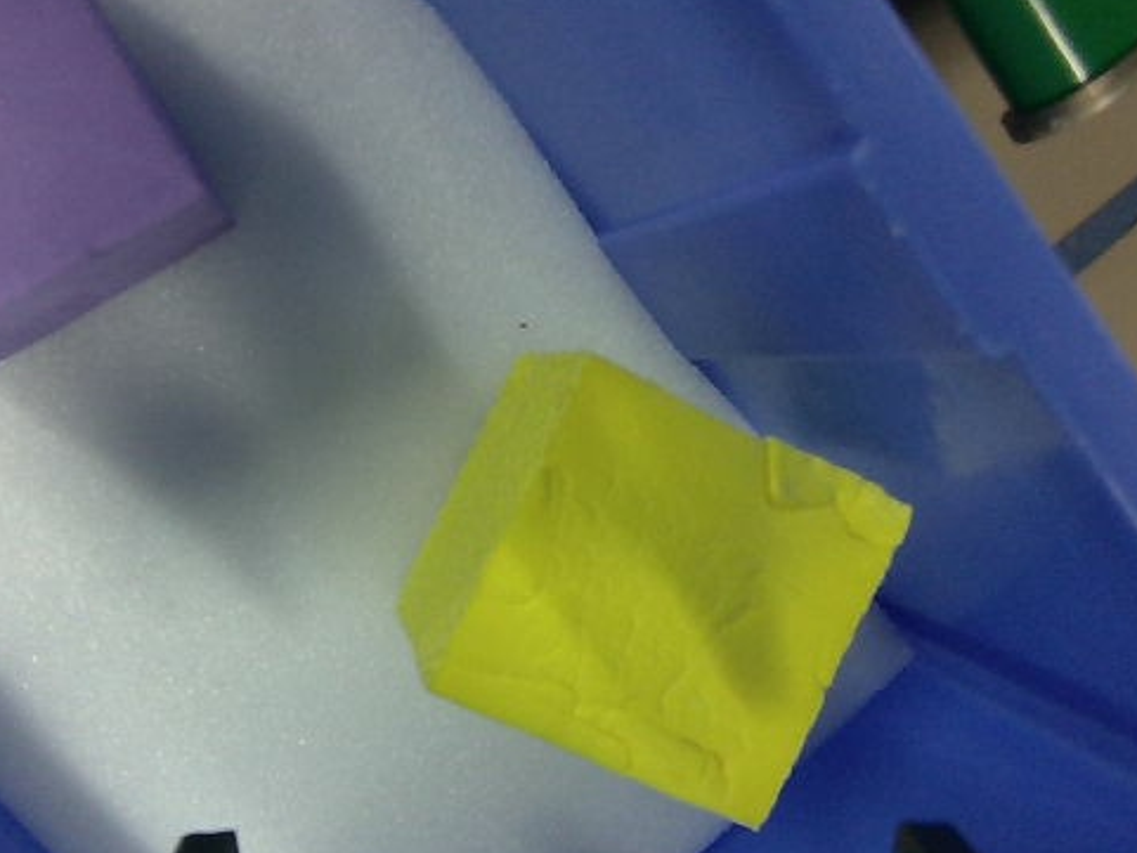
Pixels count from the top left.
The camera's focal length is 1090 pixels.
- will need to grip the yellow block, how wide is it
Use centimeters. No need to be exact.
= 8
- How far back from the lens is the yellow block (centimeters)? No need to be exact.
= 17
